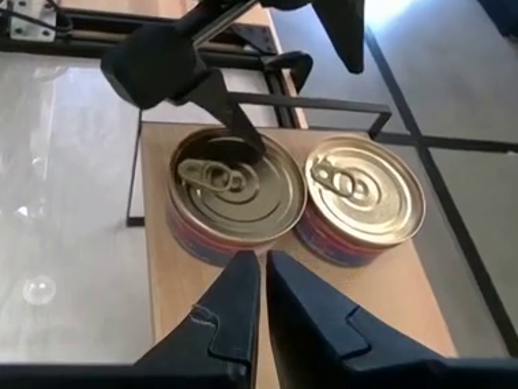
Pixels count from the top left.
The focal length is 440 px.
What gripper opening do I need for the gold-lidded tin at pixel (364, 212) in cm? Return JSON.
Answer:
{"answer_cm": 7.7}
